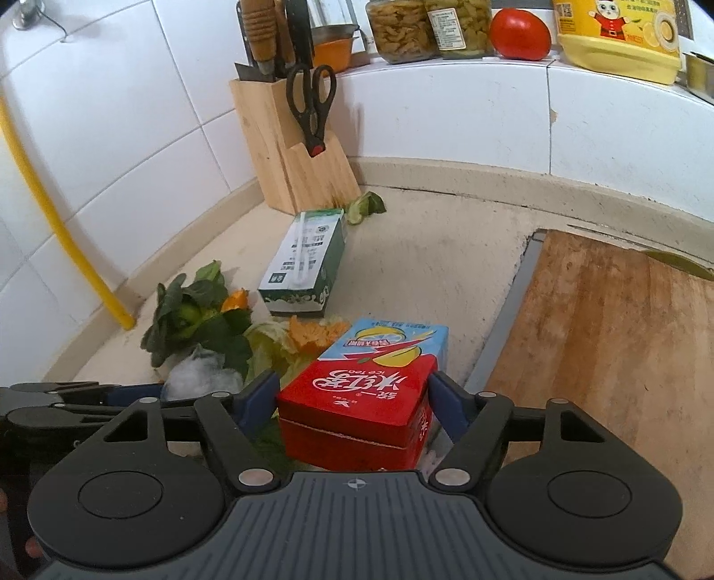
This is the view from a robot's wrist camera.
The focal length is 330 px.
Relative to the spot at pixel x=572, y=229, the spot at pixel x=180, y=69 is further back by 5.6 centimetres.
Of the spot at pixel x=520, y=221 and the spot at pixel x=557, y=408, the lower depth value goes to the spot at pixel x=557, y=408.
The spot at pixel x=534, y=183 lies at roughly 32.1 centimetres from the camera.
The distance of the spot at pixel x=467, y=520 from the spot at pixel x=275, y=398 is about 9.3 centimetres.
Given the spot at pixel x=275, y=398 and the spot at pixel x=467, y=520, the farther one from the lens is the spot at pixel x=275, y=398.
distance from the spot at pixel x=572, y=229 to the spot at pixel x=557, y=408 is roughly 30.3 centimetres
